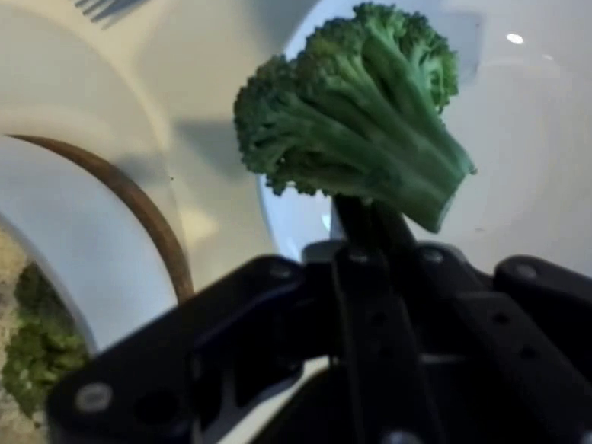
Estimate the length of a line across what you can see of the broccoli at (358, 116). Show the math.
True size ≈ 5.7 cm
Opposite edges: (340, 194), (386, 6)
Size in the image = √((386 − 340)² + (194 − 6)²) = 194 px
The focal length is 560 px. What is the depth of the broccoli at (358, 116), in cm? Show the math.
Distance = focal length × true size / size in the image = 560 × 5.7 / 194 = 16.5 cm
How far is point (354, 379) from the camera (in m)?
0.08
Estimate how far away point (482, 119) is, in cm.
25.9
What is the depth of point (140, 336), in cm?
9.9
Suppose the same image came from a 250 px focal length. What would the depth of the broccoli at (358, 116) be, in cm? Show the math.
Distance = focal length × true size / size in the image = 250 × 5.7 / 194 = 7.3 cm
